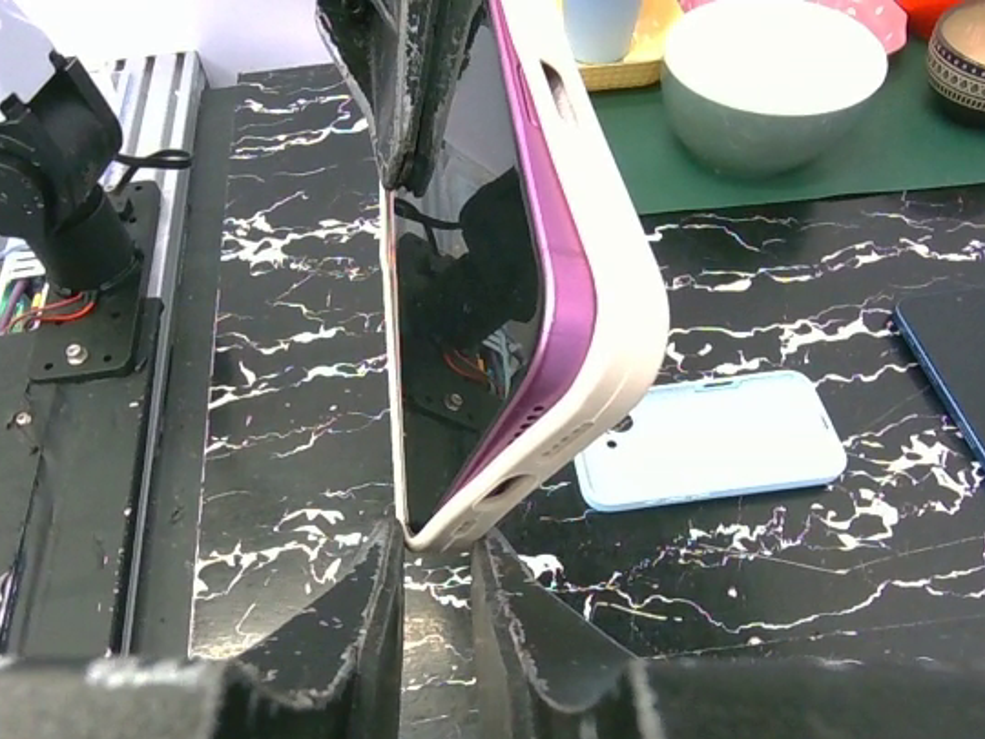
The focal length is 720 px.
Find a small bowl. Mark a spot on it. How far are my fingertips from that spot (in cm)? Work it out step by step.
Where the fingertips would meet: at (438, 539), depth ≈ 14.9 cm
Small bowl: at (770, 81), depth ≈ 55.0 cm
Ahead = object depth − fingertip depth = 55.0 − 14.9 = 40.1 cm
Right of the fingertips ≈ 25.4 cm
Down from the fingertips ≈ -30.3 cm
Distance = √(ahead² + right² + down²) = √(40.1² + 25.4² + (-30.3)²) = 56.3 cm
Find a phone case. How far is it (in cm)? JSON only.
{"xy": [615, 374], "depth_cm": 9.4}
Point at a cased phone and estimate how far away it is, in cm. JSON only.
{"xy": [705, 438], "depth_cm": 42.3}
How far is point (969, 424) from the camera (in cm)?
41.4
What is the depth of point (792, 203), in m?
0.535
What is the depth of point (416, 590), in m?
0.387
